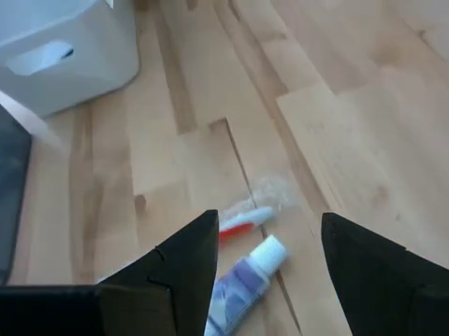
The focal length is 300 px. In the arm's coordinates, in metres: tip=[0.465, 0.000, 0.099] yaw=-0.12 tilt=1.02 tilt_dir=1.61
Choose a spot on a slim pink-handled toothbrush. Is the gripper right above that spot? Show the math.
Slim pink-handled toothbrush: pixel (242, 217)
Spot straight below the gripper: (297, 287)
Offset right in the image ≈ -0.028 m
Offset up in the image ≈ 0.043 m
Image right, in the arm's axes = (cos(yaw), sin(yaw)) = (cos(-0.12), sin(-0.12)) = (0.993, -0.120)
Image up, in the arm's axes = (-sin(yaw), cos(yaw)) = (0.120, 0.993)
Move = offset right × image right + offset up × image up = -0.028 × (0.993, -0.120) + 0.043 × (0.120, 0.993) = (-0.023, 0.046) m
Target = tip + move = (0.465, 0.000) + (-0.023, 0.046) = (0.442, 0.046) m
Length of the move = √((-0.023)² + 0.046²) = 0.051 m
Lined up (within 0.02 m)? 0.051 ≥ 0.02, so no
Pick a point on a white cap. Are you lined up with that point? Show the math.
White cap: pixel (268, 254)
Spot straight below the gripper: (297, 287)
Offset right in the image ≈ -0.012 m
Offset up in the image ≈ 0.014 m
Image right, in the arm's axes = (cos(yaw), sin(yaw)) = (cos(-0.12), sin(-0.12)) = (0.993, -0.120)
Image up, in the arm's axes = (-sin(yaw), cos(yaw)) = (0.120, 0.993)
Move = offset right × image right + offset up × image up = -0.012 × (0.993, -0.120) + 0.014 × (0.120, 0.993) = (-0.010, 0.015) m
Target = tip + move = (0.465, 0.000) + (-0.010, 0.015) = (0.455, 0.015) m
Length of the move = √((-0.010)² + 0.015²) = 0.018 m
Lined up (within 0.02 m)? 0.018 < 0.02, so yes
